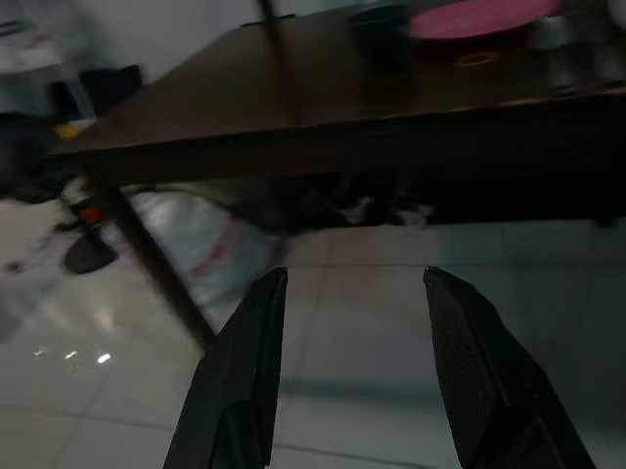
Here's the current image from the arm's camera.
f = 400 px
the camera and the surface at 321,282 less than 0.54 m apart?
Nope.
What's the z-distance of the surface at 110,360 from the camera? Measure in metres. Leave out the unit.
1.177
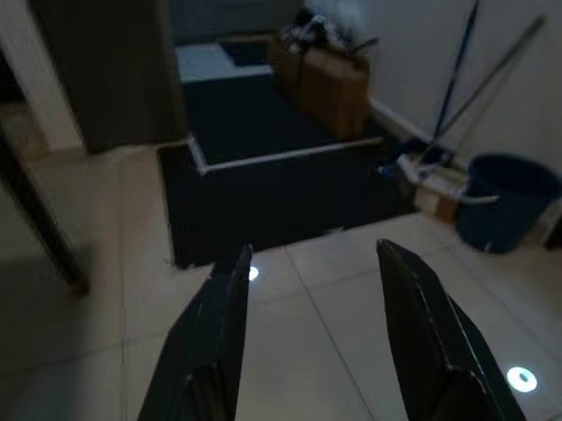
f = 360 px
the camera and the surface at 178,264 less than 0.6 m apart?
Nope.
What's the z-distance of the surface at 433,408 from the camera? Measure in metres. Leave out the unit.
0.072
